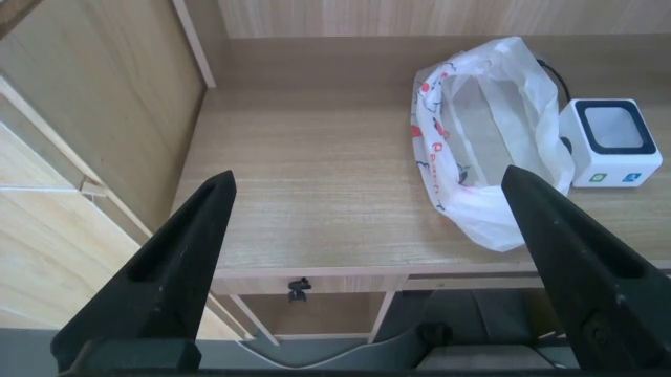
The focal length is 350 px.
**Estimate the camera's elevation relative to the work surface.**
About 38.2 cm.

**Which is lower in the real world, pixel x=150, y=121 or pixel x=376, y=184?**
Pixel x=376, y=184.

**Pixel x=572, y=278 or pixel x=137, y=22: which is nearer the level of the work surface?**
Pixel x=137, y=22.

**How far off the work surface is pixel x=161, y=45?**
About 11.2 cm.

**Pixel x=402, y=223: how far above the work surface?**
About 0.0 cm.

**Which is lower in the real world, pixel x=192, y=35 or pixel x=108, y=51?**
Pixel x=192, y=35.

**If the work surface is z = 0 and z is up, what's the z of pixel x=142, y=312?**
About 30.8 cm.

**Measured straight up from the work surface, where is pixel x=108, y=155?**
About 10.2 cm.

